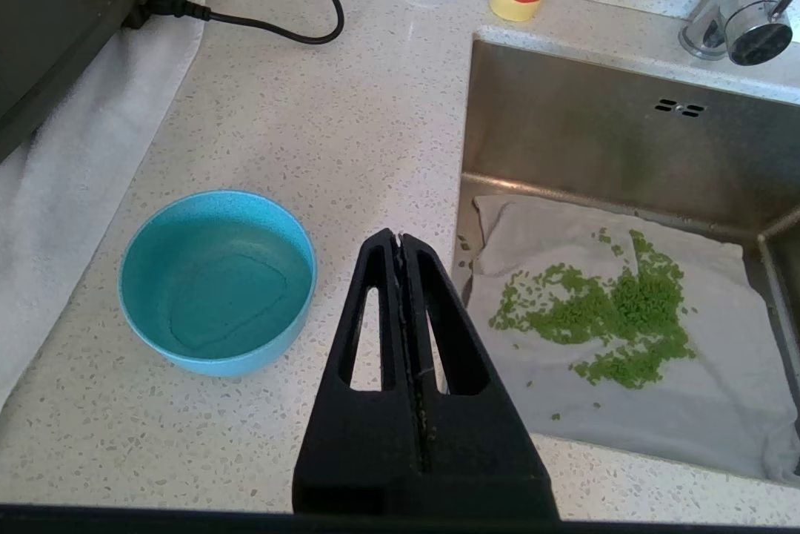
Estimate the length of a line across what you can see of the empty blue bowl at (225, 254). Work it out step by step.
Physical size ≈ 11.0 cm
Endpoints: (187, 369), (246, 192)
Apparent size = √((246 − 187)² + (369 − 192)²) = 187 px
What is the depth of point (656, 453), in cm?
51.1
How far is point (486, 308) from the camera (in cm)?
55.8
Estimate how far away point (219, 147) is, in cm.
38.3
